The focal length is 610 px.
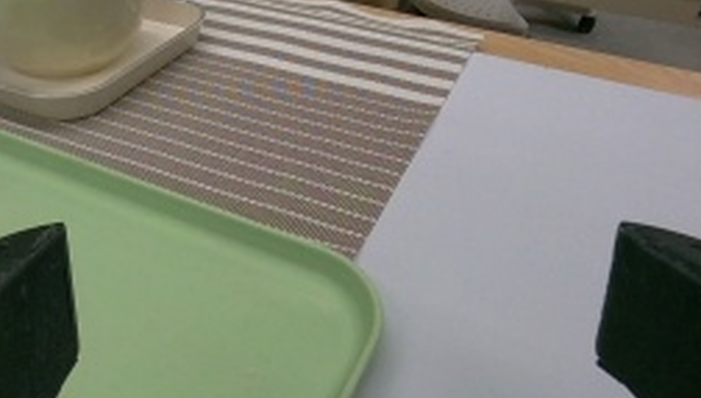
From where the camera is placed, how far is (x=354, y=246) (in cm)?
25.7

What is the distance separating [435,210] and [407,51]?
6.80 inches

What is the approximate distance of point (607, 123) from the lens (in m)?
0.359

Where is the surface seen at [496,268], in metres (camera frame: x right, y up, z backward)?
(0.059, -0.029, -0.254)

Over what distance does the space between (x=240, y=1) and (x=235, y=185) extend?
245 mm

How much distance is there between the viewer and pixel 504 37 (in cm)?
47.4

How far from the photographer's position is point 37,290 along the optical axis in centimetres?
7.7

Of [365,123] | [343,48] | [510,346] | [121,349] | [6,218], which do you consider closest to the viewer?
[121,349]

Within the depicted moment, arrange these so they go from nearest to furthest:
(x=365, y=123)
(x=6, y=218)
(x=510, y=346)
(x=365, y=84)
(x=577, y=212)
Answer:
(x=510, y=346) → (x=6, y=218) → (x=577, y=212) → (x=365, y=123) → (x=365, y=84)

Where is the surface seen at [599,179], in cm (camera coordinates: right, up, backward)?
(12.2, 0.9, -31.3)

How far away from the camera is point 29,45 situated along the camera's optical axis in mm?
313

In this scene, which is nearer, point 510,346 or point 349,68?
point 510,346

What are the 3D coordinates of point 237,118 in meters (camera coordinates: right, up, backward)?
(-0.063, 0.045, -0.330)

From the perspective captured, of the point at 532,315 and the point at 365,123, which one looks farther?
the point at 365,123

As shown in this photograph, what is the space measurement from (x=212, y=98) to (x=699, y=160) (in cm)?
26.4

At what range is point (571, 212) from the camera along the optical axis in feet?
0.949

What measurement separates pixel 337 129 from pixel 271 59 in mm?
93

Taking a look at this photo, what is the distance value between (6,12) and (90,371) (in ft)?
0.675

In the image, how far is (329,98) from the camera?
1.168 ft

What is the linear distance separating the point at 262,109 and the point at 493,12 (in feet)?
5.340

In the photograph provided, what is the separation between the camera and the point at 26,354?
74 millimetres

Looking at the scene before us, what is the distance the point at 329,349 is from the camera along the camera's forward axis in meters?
0.210

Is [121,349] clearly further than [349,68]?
No
